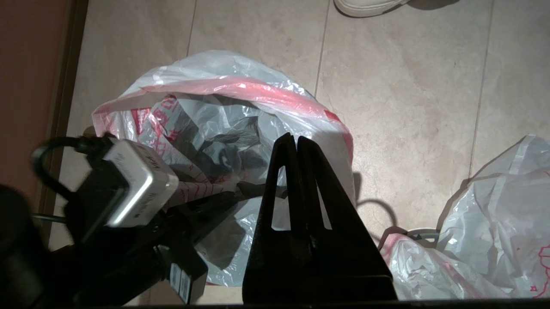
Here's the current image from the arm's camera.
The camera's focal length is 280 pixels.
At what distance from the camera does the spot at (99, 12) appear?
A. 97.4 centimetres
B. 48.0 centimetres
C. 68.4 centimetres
C. 68.4 centimetres
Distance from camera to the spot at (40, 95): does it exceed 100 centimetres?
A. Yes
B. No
B. No
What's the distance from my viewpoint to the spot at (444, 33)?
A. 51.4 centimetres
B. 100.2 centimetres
A. 51.4 centimetres
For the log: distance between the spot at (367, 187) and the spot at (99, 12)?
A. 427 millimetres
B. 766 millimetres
B. 766 millimetres
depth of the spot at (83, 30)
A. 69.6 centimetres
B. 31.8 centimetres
A. 69.6 centimetres
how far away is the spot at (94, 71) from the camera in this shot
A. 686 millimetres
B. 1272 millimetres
A. 686 millimetres
